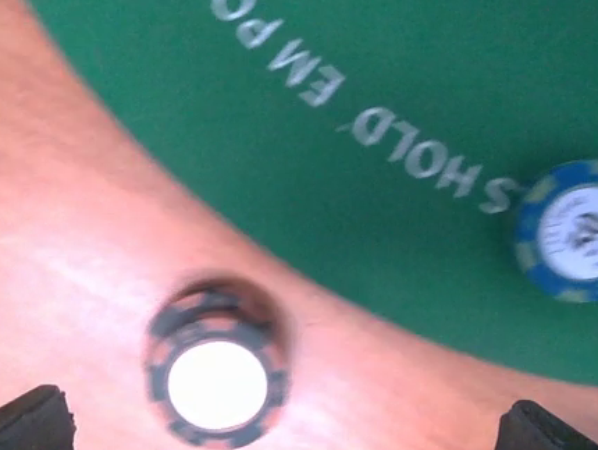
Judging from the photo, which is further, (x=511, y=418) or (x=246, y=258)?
(x=246, y=258)

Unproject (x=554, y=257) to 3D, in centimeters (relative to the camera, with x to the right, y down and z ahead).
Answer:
(7.1, 0.9, 15.4)

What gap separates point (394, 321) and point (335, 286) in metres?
0.021

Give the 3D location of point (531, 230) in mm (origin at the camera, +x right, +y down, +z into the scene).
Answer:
(65, 2, 153)

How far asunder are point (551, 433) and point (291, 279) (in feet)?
0.321

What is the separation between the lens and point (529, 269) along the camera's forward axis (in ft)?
0.506

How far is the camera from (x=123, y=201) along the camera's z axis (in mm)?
163

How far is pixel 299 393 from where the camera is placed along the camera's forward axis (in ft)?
0.561

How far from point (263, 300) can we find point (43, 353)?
72mm

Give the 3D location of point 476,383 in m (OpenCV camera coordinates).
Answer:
(0.056, 0.050, 0.171)

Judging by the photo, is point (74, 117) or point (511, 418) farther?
point (74, 117)

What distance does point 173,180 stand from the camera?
0.163 metres

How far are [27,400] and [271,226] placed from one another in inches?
3.63

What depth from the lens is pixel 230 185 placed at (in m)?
0.161

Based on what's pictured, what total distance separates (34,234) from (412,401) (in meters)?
0.129

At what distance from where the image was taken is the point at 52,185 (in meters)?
0.162

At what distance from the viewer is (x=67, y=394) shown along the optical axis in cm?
17.0

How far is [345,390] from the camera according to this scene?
0.171 metres

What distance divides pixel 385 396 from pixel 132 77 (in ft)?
0.405

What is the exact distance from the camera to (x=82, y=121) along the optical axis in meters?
0.160

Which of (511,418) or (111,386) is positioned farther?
(111,386)
